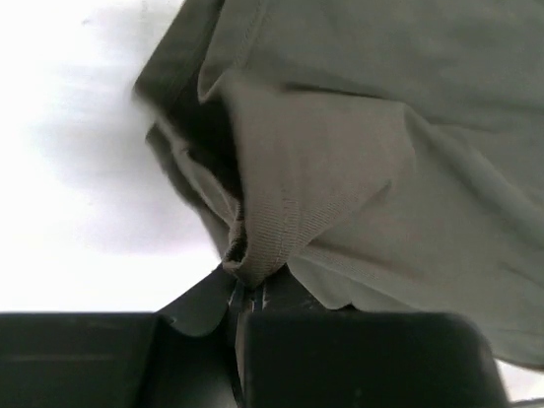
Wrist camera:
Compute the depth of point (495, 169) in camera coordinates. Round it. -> 9 in
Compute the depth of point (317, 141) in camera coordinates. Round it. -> 7 in
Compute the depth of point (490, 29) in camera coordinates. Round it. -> 8 in
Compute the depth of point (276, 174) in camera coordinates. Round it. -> 7 in
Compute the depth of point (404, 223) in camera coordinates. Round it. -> 9 in
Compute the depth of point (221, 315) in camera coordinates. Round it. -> 3 in
